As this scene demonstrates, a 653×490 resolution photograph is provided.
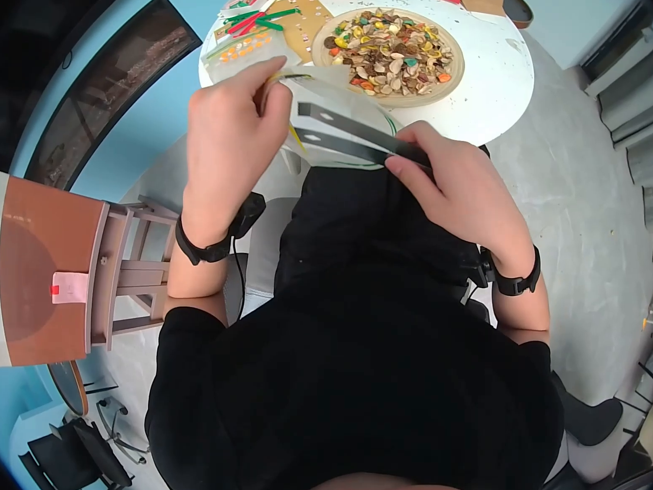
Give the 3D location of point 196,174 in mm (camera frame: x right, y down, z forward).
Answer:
(-99, -54, 173)

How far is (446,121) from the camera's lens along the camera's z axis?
1.289 ft

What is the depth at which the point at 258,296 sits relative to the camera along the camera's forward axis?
634mm

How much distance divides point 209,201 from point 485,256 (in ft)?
0.94

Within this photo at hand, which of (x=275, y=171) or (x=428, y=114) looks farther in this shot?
(x=275, y=171)

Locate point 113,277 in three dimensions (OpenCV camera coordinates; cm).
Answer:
(-70.0, 10.4, 62.5)

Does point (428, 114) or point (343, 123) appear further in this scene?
point (428, 114)

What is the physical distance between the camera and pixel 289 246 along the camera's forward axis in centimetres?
53.3

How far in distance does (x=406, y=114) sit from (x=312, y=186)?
0.745 feet

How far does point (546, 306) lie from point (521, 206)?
886mm

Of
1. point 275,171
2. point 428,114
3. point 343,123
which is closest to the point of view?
point 343,123

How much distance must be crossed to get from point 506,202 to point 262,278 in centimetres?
55.5

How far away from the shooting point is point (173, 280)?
0.985 feet

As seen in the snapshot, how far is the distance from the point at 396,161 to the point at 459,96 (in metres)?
0.34

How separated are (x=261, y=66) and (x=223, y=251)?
180 millimetres

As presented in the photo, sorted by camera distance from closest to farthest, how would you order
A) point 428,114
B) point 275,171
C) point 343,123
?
point 343,123 < point 428,114 < point 275,171

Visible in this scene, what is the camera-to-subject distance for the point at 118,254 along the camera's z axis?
0.63 meters

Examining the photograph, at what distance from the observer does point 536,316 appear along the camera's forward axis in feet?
0.83

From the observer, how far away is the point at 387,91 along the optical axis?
1.225 ft

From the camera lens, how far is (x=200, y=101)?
0.456 ft

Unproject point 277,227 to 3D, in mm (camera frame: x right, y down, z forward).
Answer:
(-117, -43, 604)

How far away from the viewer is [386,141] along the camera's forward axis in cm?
24.4
